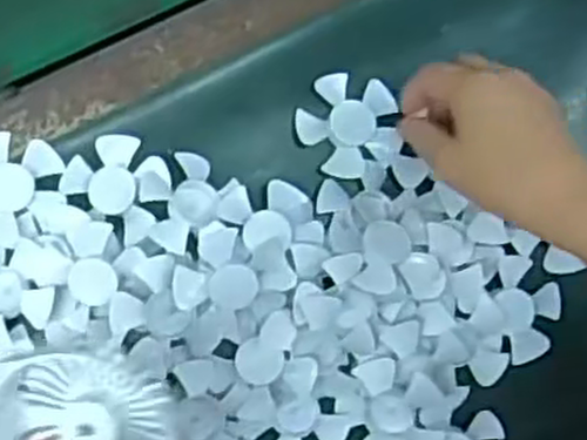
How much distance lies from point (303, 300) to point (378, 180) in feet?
0.333

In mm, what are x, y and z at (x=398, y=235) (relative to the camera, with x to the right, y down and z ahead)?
(70, 10, 610)

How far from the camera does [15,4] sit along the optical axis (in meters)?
0.680

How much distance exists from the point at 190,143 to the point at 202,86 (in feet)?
0.133

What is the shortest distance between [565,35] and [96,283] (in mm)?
381

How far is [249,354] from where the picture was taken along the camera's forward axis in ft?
1.978

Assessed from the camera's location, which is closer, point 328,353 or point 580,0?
point 328,353

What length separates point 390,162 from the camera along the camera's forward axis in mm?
632

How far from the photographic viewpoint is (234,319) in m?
0.600

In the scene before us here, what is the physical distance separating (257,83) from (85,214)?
14.7 centimetres

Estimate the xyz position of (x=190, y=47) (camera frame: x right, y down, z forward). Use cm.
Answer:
(-7.2, -12.0, 63.5)

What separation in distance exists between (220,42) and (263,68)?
37mm

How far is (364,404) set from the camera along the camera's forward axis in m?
0.618

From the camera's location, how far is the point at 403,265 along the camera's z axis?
60.6 cm

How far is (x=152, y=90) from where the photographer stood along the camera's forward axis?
62.8 centimetres

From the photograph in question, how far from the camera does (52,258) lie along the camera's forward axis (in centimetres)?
59.7

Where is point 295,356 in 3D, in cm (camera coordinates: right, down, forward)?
(0.1, 8.9, 60.0)

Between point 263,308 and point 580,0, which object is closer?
point 263,308

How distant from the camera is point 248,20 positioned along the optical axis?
644 mm

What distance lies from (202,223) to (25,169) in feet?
0.417
